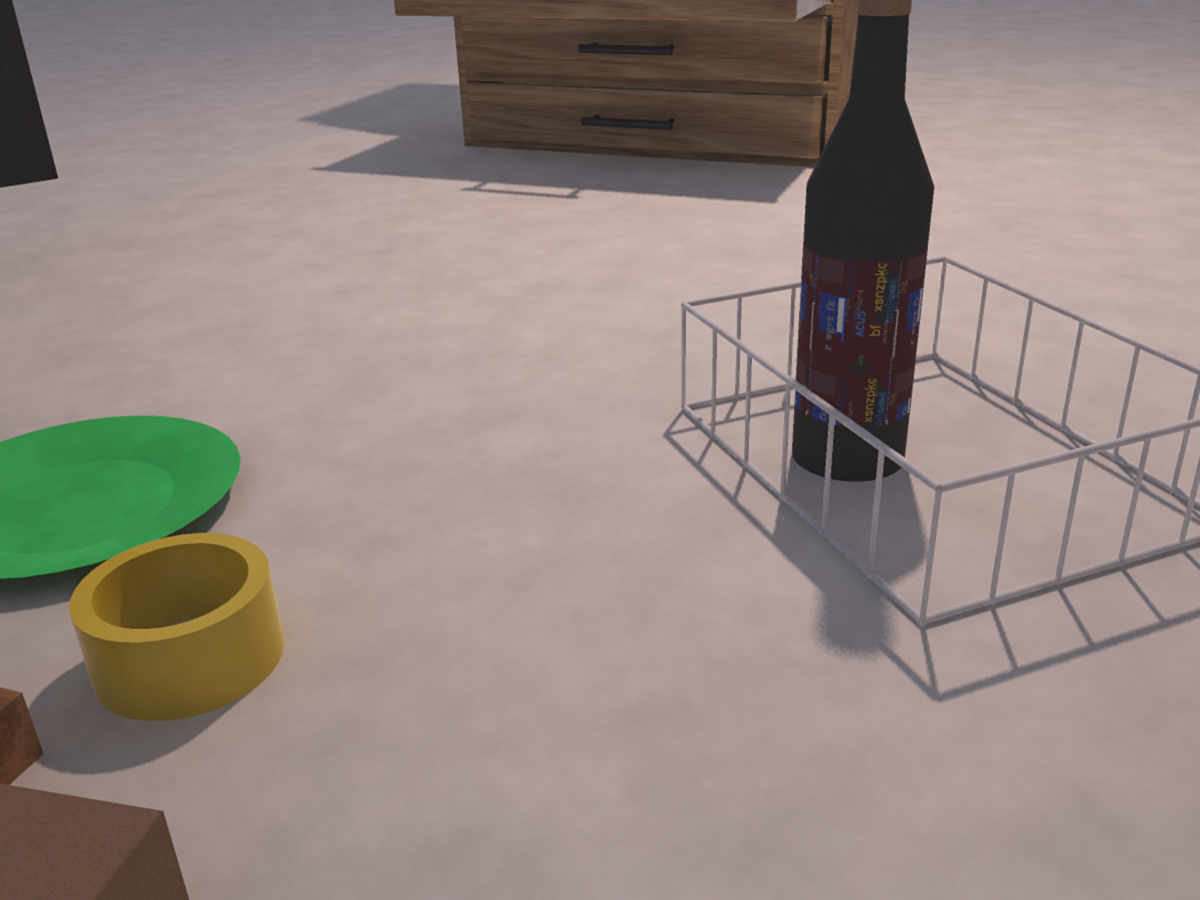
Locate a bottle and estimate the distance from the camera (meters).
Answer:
[864, 261], 0.659 meters

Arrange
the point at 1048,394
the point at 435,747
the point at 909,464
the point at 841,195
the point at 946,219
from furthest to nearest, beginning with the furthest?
the point at 946,219
the point at 1048,394
the point at 841,195
the point at 909,464
the point at 435,747

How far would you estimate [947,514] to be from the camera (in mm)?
688

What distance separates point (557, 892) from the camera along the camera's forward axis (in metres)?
0.444

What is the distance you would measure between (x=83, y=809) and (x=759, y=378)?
1.954 feet

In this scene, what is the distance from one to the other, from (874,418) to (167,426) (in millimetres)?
497

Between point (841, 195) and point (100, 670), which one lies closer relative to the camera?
point (100, 670)

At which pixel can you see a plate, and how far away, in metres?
(105, 488), 0.744 metres

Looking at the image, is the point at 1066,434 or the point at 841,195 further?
the point at 1066,434

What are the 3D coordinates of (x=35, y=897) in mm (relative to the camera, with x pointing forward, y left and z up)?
(377, 192, -152)

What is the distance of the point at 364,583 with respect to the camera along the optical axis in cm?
64.2

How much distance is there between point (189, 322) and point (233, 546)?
50.6 cm

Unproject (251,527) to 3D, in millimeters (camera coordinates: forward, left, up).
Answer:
(701, 220, -49)

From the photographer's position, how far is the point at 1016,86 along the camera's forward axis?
1934mm

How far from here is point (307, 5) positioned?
3541mm

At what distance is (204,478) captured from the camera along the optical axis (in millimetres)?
737

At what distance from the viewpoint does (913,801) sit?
1.576 feet

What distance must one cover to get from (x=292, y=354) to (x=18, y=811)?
58.5cm

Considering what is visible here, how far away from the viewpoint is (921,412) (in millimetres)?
815
